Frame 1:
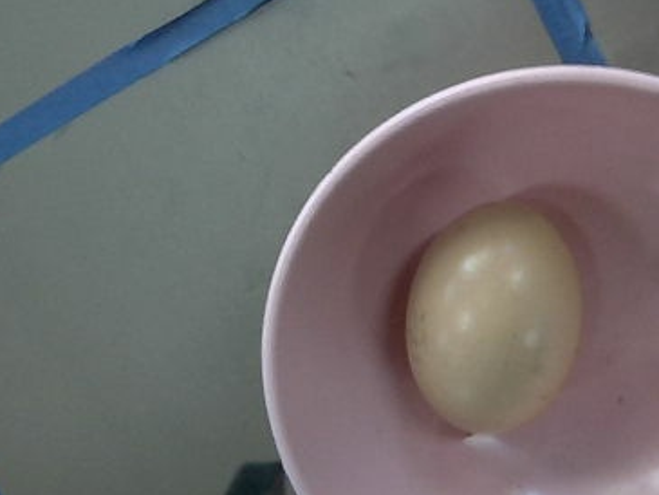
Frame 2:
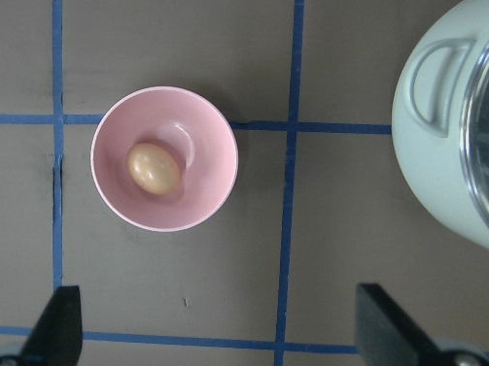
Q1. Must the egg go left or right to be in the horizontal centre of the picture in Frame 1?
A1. left

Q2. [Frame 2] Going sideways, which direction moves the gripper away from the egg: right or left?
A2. right

